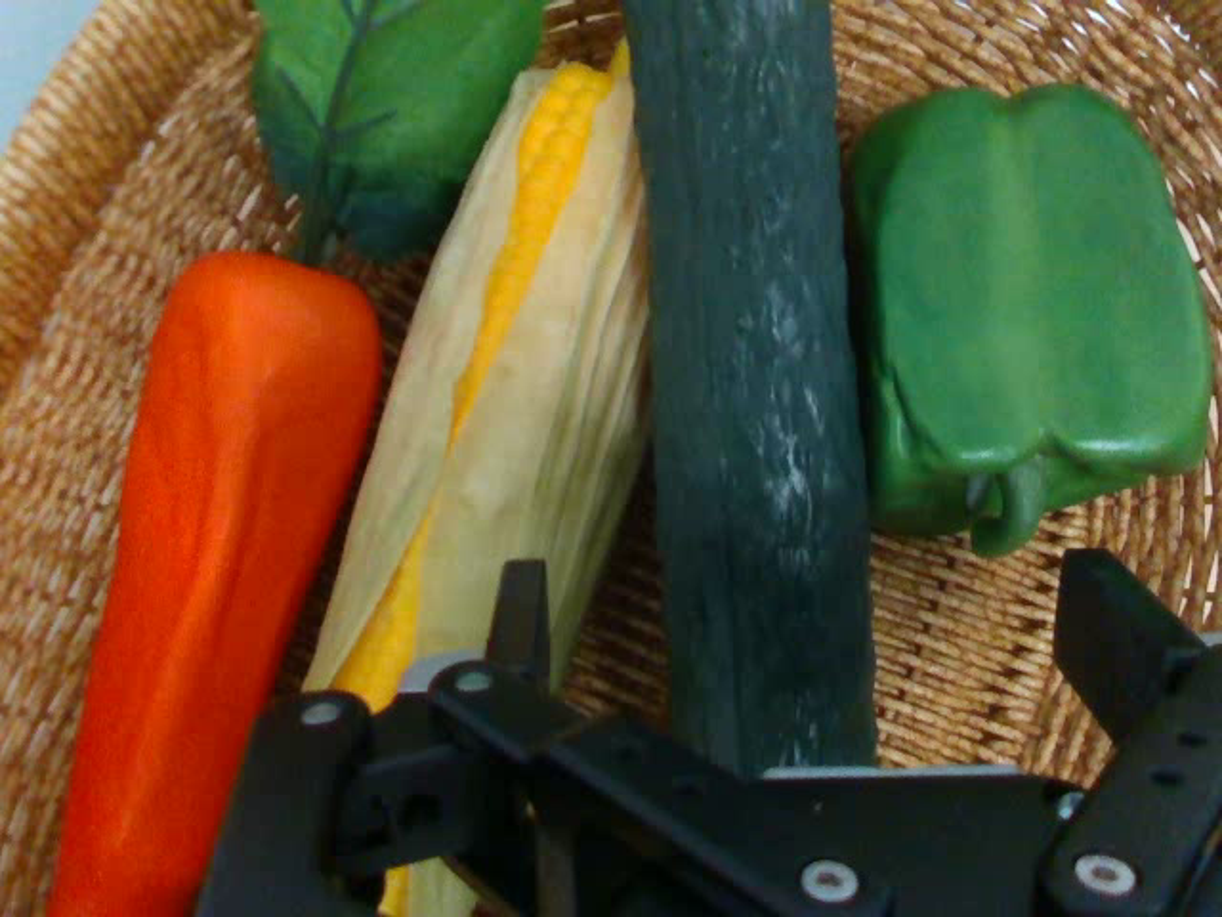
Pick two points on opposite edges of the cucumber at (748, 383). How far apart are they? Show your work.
Real size ~ 3.5 cm
Opposite edges: (654, 389), (854, 377)
Size in pixels = sqrt((854 - 654)**2 + (389 - 377)**2) = 200 px
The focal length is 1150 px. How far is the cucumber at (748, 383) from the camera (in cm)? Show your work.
Depth = focal length * real size / size in pixels = 1150 * 3.5 / 200 = 20.1 cm
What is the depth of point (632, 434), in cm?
21.7
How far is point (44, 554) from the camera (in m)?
0.236
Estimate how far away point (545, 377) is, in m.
0.207
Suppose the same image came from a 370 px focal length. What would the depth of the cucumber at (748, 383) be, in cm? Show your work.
Depth = focal length * real size / size in pixels = 370 * 3.5 / 200 = 6.5 cm
